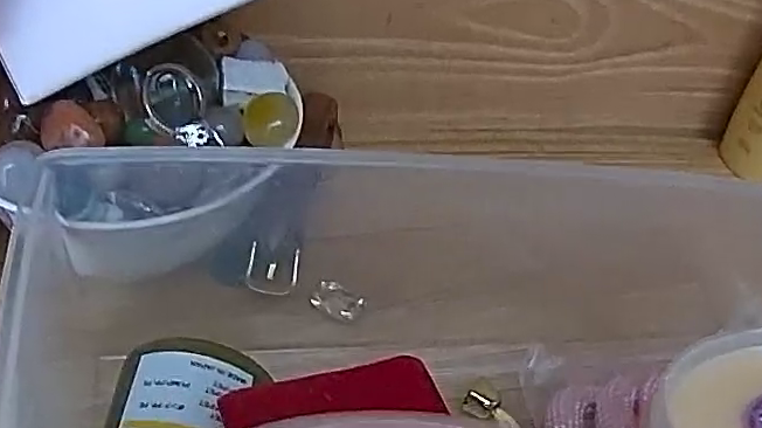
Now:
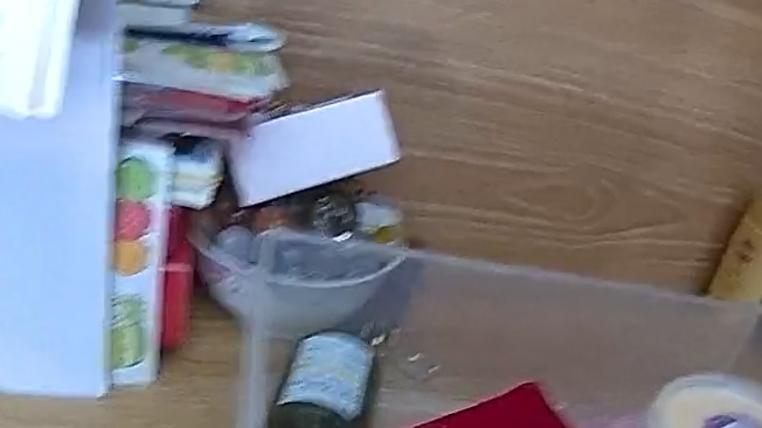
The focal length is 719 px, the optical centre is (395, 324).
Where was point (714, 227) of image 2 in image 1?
[738, 51]
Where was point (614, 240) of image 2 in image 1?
[607, 69]
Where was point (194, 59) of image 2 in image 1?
out of view
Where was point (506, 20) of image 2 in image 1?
out of view
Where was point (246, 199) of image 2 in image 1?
[25, 94]
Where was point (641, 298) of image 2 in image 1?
[680, 191]
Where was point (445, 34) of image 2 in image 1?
out of view
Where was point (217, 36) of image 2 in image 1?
out of view
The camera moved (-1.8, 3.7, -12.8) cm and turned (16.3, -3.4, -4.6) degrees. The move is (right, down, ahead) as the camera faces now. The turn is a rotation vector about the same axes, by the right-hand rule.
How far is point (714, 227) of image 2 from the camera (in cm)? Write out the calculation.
Same point in image 1: (738, 51)
Lens distortion: too large to triangulate
Depth ≈ 48.0 cm
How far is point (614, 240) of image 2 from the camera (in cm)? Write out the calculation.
Same point in image 1: (607, 69)
Lens distortion: too large to triangulate
Depth ≈ 46.7 cm
